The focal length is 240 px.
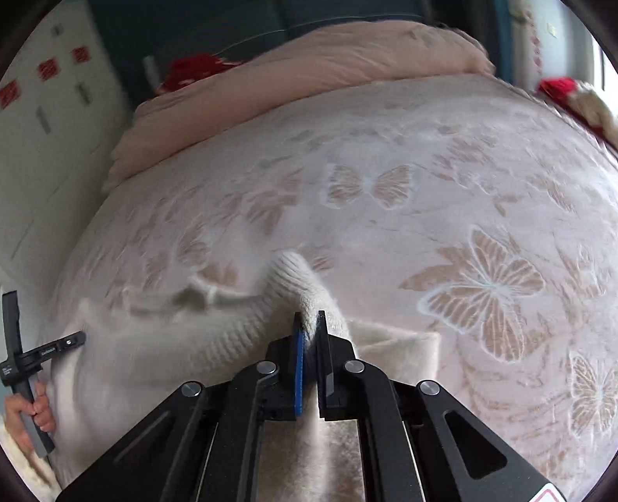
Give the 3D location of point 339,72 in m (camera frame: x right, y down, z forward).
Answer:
(0.096, -0.563, 0.606)

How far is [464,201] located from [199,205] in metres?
0.381

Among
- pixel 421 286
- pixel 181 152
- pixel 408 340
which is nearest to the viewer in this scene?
pixel 408 340

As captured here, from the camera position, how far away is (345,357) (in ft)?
0.282

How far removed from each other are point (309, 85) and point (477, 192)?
0.615 m

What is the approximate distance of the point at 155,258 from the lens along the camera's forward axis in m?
0.310

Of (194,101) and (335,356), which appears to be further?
(194,101)

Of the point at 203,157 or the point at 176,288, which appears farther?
the point at 203,157

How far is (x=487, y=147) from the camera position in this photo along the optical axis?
0.921 ft

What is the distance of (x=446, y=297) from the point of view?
16.9 centimetres

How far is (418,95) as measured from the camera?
48.1 centimetres

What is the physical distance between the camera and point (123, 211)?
0.510 metres

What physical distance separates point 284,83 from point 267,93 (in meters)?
0.058

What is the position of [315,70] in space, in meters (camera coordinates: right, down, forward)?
(0.019, -0.562, 0.597)

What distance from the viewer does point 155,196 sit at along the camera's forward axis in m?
0.476

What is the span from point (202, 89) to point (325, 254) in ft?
2.523

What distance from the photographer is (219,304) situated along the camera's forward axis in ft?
0.664

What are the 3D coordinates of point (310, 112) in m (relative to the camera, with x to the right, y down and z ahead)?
(0.003, -0.342, 0.526)

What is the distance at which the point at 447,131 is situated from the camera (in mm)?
331

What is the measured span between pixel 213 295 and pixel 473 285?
9.13 inches

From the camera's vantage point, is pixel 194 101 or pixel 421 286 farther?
pixel 194 101

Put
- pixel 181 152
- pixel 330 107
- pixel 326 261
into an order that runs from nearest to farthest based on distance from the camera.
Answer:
pixel 326 261, pixel 330 107, pixel 181 152

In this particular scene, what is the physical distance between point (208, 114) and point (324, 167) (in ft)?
1.737
